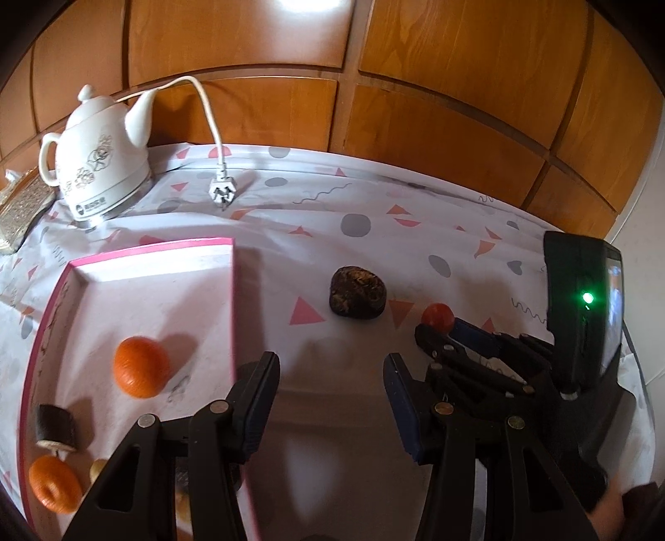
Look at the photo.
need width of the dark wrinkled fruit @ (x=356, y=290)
0.044 meters, roughly.
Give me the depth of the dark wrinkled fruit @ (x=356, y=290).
That's 0.187 meters.
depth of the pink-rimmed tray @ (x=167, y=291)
Roughly 0.177 meters from the viewpoint.
